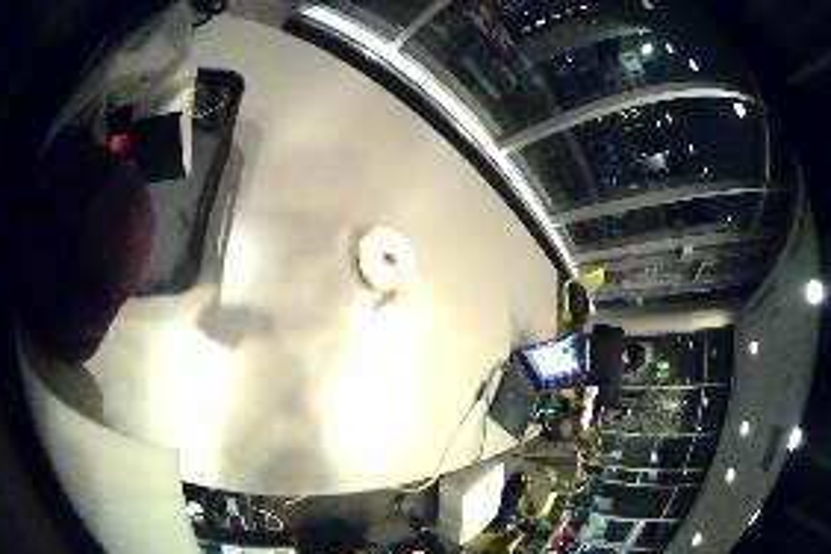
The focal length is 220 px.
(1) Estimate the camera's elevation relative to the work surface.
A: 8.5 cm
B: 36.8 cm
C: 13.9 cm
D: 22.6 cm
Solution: B
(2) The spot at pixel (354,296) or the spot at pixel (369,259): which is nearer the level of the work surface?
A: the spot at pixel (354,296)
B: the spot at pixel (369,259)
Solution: A
